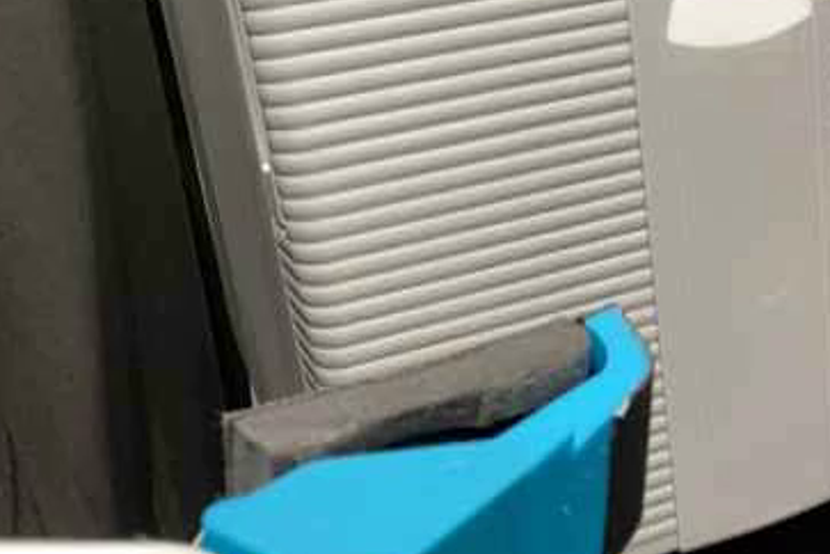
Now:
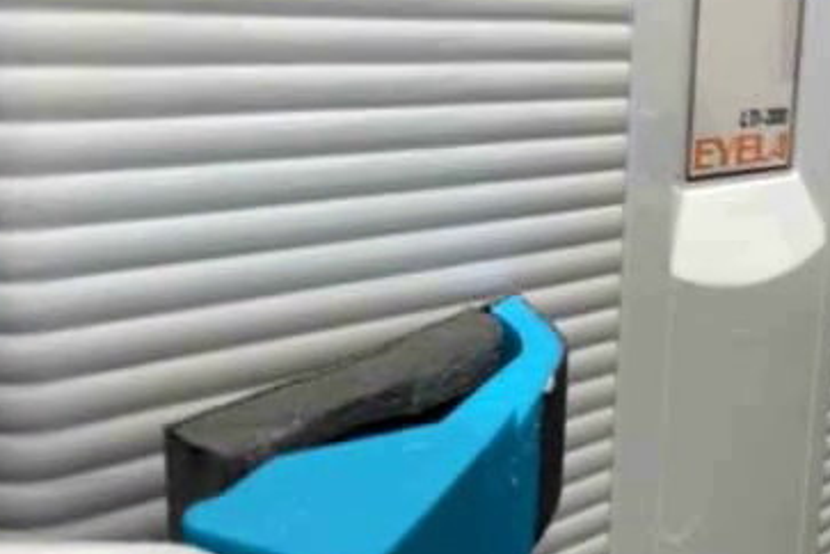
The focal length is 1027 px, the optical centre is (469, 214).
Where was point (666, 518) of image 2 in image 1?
[690, 203]
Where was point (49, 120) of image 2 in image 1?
out of view
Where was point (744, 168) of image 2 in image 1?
out of view
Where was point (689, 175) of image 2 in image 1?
out of view
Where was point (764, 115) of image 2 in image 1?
out of view
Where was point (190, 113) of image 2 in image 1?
out of view
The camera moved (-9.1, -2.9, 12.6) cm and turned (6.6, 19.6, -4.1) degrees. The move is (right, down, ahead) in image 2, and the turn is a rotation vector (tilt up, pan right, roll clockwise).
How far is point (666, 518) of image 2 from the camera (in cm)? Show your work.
Match in image 1: (690, 203)
Lens distortion: small
With the camera's turn undone = (690, 203) rotated by (-6.6, -19.6, 4.1) degrees = (331, 325)
Disparity in x = 331 - 666 = -335 px
Pixels from centre = 331 - 469 = -138 px
Depth = (focal length * move right - pixels from centre * move ahead) / disparity = (1027 * (-9.1) - (-138) * 12.6) / (-335) = (-9345.7 - (-1738.8)) / (-335) = -7606.9 / (-335) = 22.7 cm
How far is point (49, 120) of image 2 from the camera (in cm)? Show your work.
Match in image 1: out of view, so can't triangulate
Estimated depth ≈ 13.2 cm
